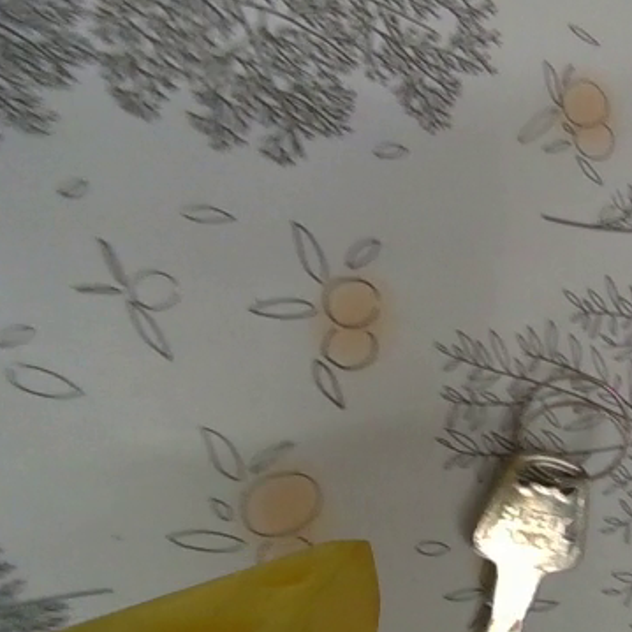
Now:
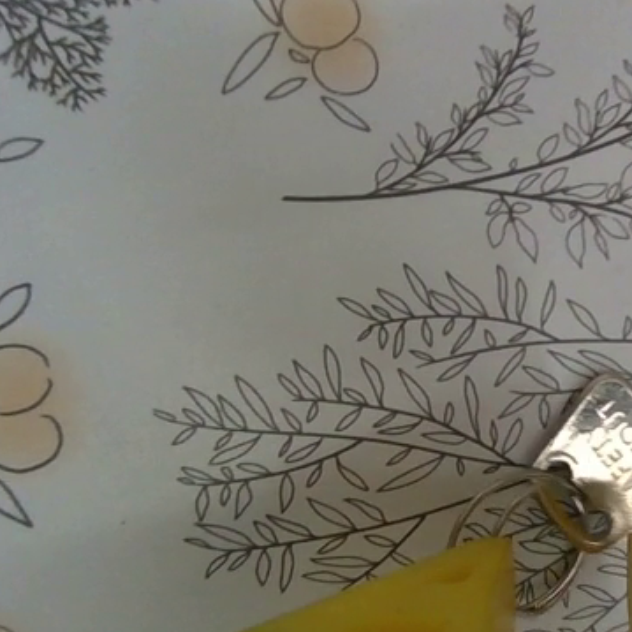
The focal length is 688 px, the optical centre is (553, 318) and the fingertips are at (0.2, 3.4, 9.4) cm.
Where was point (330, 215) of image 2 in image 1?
[568, 234]
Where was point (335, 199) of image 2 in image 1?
[574, 224]
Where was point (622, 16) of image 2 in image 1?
out of view
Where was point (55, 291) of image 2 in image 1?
[394, 250]
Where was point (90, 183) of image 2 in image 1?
[430, 183]
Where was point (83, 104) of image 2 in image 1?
[436, 132]
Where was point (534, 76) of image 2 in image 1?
out of view
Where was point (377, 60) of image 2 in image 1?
[613, 141]
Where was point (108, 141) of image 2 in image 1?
[446, 158]
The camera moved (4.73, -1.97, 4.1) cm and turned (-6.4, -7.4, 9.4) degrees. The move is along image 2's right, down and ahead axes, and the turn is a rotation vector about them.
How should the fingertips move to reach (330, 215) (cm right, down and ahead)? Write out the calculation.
Same point in image 1: (568, 234)
Lens distortion: small
Corrected for the turn = (568, 234) rotated by (6.4, 7.4, -9.4) degrees = (638, 145)
Disparity in x = 638 - 330 = 308 px
Pixels from centre = 638 - 553 = 85 px
Depth = (focal length * move right - pixels from centre * move ahead) / disparity = (688 * 4.73 - 85 * 4.1) / 308 = (3254.24 - 348.5) / 308 = 2905.74 / 308 = 9.4 cm
Right of the camera = (x - centre x) * depth / focal length = (330 - 553) * 9.4 / 688 = -3.0 cm
Down from the camera = (y - centre y) * depth / focal length = (215 - 318) * 9.4 / 688 = -1.4 cm
From the fingertips = (right, down, depth) - fingertips = (-3.0, -1.4, 9.4) - (0.2, 3.4, 9.4) = (-3.2, -4.8, 0.0) cm
Between the fingers? no
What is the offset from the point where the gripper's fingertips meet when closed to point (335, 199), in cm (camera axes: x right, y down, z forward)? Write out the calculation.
Same point in image 1: (574, 224)
Lens distortion: small
Corrected for the turn = (574, 224) rotated by (6.4, 7.4, -9.4) degrees = (642, 133)
Disparity in x = 642 - 335 = 307 px
Pixels from centre = 642 - 553 = 89 px
Depth = (focal length * move right - pixels from centre * move ahead) / disparity = (688 * 4.73 - 89 * 4.1) / 307 = (3254.24 - 364.9) / 307 = 2889.34 / 307 = 9.4 cm
Right of the camera = (x - centre x) * depth / focal length = (335 - 553) * 9.4 / 688 = -3.0 cm
Down from the camera = (y - centre y) * depth / focal length = (199 - 318) * 9.4 / 688 = -1.6 cm
From the fingertips = (right, down, depth) - fingertips = (-3.0, -1.6, 9.4) - (0.2, 3.4, 9.4) = (-3.2, -5.0, 0.0) cm
Between the fingers? no
